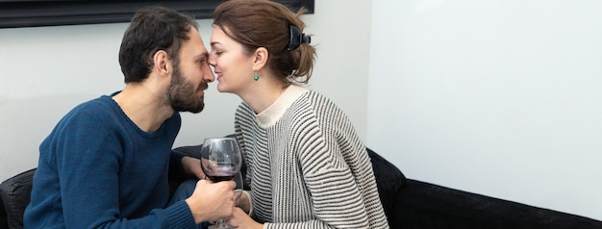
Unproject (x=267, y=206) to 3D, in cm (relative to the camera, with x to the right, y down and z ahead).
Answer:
(-9, 24, 195)

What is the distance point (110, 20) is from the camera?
2082 mm

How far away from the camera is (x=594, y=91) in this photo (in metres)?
2.16

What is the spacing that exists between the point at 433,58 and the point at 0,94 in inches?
56.0

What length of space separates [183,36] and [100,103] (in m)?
0.25

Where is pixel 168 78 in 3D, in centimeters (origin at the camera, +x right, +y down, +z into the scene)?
(-31, -8, 175)

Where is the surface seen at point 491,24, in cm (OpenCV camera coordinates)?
(61, -29, 240)

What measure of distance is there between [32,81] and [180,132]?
496 millimetres

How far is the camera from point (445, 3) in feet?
8.34

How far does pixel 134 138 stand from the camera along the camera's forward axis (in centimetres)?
170

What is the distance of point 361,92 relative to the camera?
285 centimetres

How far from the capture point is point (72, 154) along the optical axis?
1.57 m

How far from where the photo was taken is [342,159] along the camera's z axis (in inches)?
69.4

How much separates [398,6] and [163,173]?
1.21 metres

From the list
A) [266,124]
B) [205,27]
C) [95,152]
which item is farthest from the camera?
[205,27]

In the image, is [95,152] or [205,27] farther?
[205,27]

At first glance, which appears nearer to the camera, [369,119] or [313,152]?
[313,152]

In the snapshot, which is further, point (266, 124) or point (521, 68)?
point (521, 68)

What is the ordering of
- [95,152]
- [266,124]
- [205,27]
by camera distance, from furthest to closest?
[205,27]
[266,124]
[95,152]

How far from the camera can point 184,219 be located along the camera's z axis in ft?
5.35

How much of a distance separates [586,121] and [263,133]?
98cm

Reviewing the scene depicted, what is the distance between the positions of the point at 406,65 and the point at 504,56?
428 millimetres

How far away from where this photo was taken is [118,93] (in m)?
1.78
